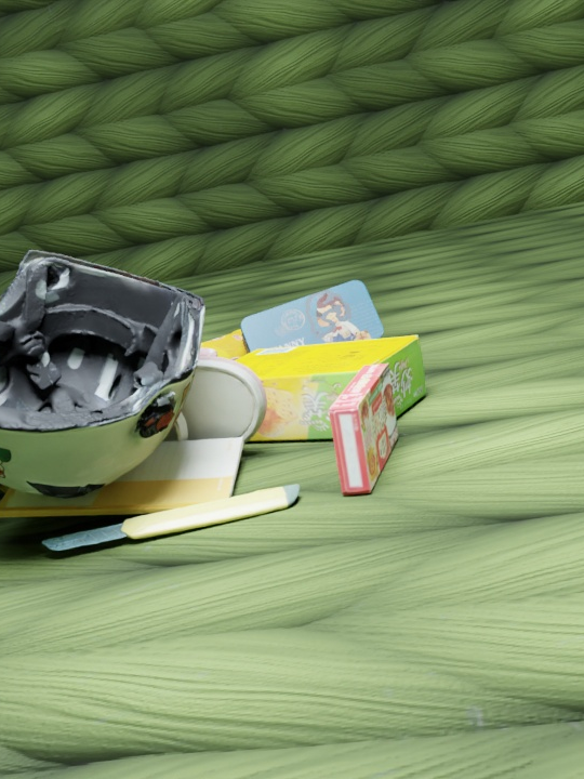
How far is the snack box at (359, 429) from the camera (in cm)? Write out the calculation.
Opposite edges: (356, 373), (374, 487)
True size ≈ 10.0 cm
Size in the image = √((374 - 356)² + (487 - 373)²) = 115 px
Focal length ≈ 990 px
Distance = focal length · true size / size in the image = 990 · 10.0 / 115 = 86.1 cm
